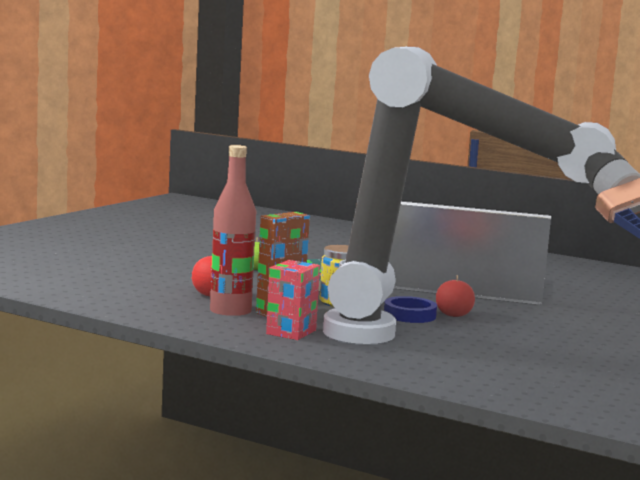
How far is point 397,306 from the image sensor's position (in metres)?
2.049

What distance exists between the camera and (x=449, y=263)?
2.207 metres

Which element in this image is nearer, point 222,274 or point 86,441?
point 222,274

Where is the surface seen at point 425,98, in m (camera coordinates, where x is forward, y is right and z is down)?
(1.821, 0.172, -0.230)

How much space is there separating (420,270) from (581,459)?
33.09 inches

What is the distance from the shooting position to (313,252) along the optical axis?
8.418 feet

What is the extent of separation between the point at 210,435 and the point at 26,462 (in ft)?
1.762

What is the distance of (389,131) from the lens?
1.822 metres

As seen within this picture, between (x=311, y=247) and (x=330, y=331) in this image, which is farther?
(x=311, y=247)

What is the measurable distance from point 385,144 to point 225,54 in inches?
120.62

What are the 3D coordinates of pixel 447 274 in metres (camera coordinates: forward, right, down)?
(2.223, 0.254, 0.069)

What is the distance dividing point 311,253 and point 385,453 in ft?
2.455

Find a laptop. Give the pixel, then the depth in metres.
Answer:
(471,251), 2.178 metres

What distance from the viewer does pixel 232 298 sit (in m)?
2.005

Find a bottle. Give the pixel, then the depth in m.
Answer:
(233, 242), 1.984 m

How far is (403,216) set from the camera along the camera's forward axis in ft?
7.110

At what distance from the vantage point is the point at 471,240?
2.164m

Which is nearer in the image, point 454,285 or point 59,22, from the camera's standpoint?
point 454,285

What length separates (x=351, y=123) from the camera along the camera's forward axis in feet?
18.410
